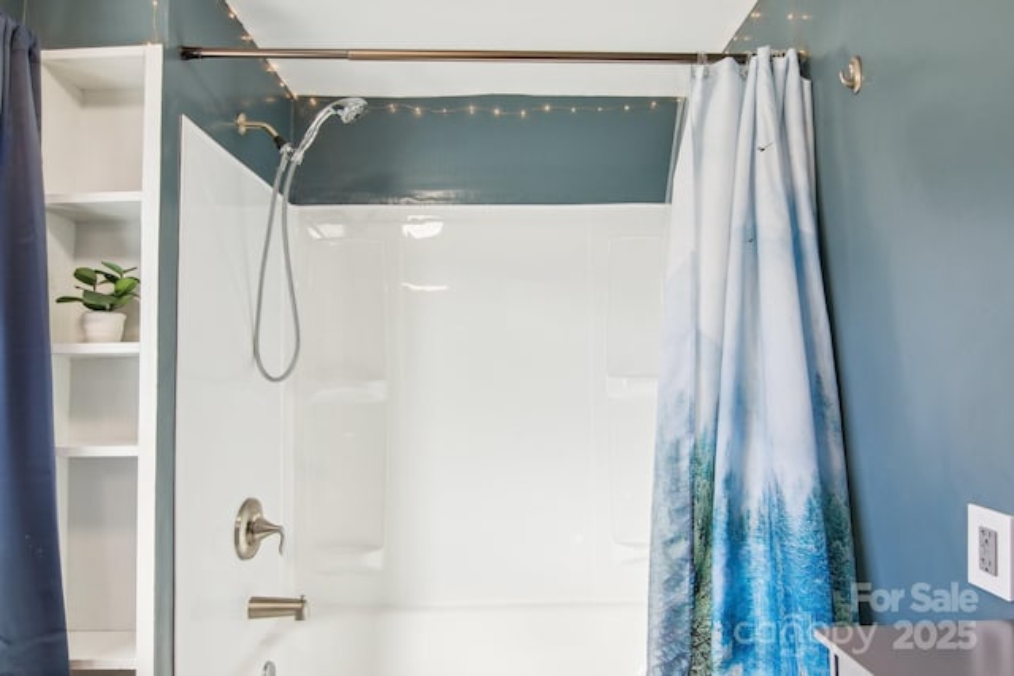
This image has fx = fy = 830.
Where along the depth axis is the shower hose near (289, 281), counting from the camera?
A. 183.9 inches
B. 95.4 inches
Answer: B
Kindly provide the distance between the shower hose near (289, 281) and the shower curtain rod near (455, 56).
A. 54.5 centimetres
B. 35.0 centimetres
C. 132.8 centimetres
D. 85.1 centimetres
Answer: D
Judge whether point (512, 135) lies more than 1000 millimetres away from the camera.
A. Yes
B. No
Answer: A
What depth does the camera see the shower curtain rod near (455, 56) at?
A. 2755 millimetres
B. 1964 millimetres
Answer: B
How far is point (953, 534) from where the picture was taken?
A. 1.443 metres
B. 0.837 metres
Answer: A
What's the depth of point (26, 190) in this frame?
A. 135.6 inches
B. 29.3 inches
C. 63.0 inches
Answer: C
